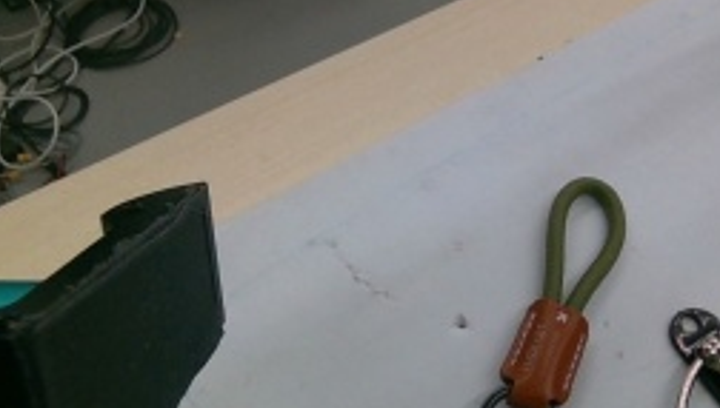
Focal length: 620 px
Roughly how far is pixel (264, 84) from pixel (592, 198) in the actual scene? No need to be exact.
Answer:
Looks like 996mm.
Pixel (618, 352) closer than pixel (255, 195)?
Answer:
Yes
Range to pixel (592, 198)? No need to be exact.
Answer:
253mm from the camera.
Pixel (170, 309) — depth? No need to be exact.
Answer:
About 79mm from the camera.
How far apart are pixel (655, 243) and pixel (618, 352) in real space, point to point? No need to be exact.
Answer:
About 51mm, straight-line.
